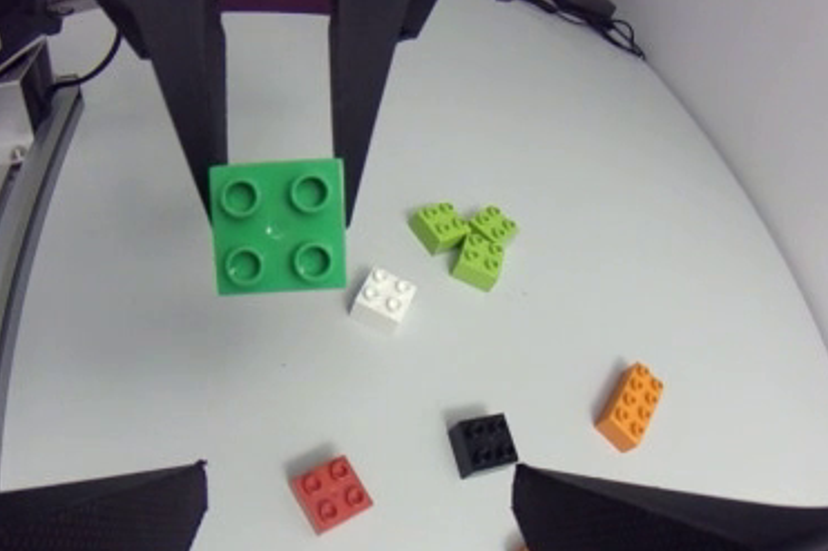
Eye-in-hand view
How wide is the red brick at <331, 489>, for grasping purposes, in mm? 34 mm.
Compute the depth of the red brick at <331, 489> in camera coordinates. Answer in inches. 10.0 in.
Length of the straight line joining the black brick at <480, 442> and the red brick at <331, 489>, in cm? 9.1 cm.
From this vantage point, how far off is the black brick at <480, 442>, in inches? 11.2 in.
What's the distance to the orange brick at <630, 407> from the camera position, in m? 0.322 m.
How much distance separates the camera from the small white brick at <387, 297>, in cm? 31.8 cm.
